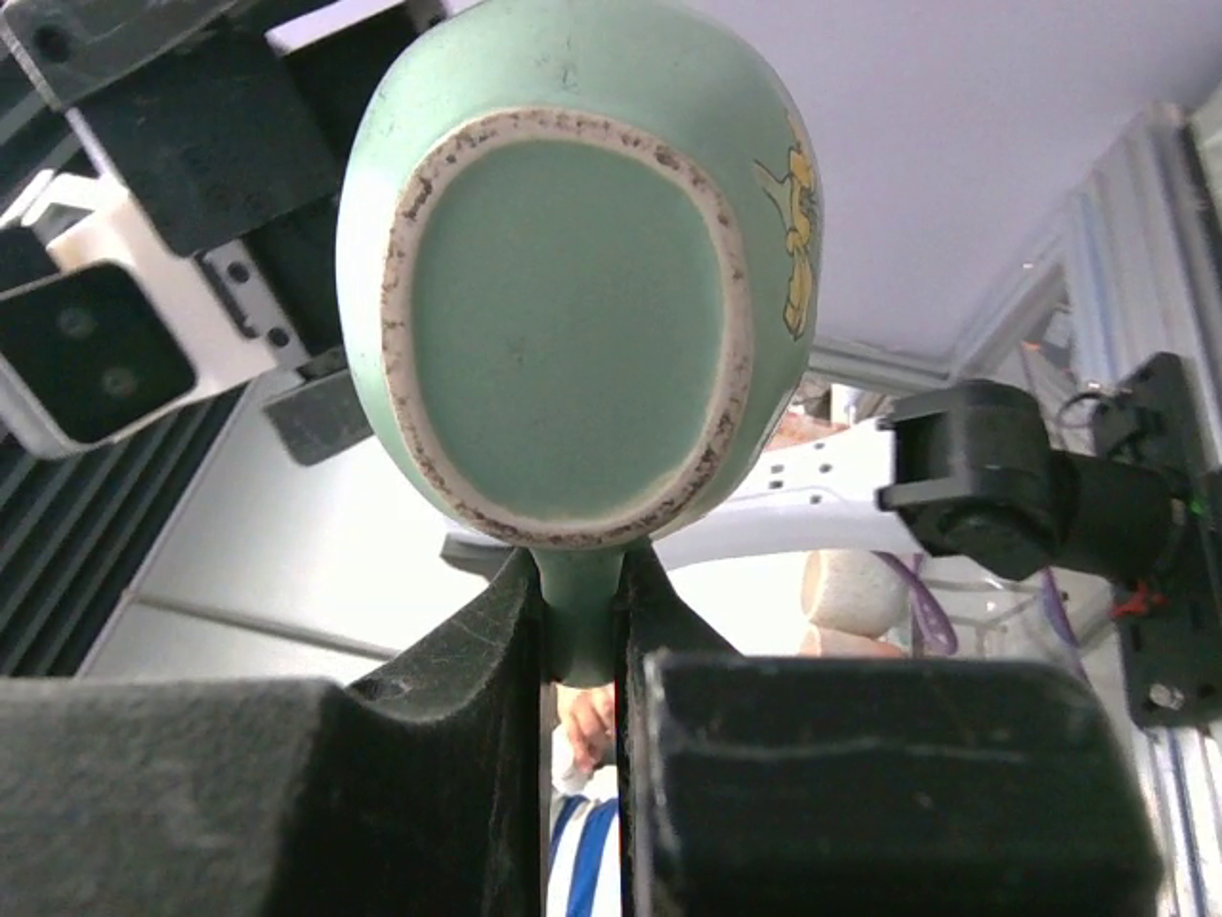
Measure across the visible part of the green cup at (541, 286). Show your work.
Real size ≈ 6.7 cm
Edge pixels: (351, 159), (768, 439)
Size in pixels = √((768 - 351)² + (439 - 159)²) = 502 px
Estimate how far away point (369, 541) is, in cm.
277.4
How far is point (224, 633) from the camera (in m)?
2.569
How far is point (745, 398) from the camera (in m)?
0.089
